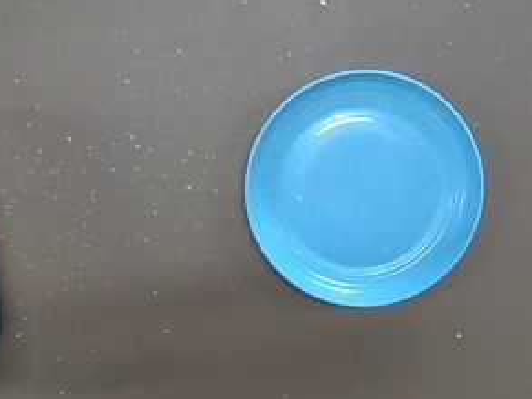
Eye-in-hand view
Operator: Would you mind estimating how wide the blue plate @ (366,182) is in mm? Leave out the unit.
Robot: 197
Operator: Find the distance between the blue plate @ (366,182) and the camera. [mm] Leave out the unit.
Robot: 602
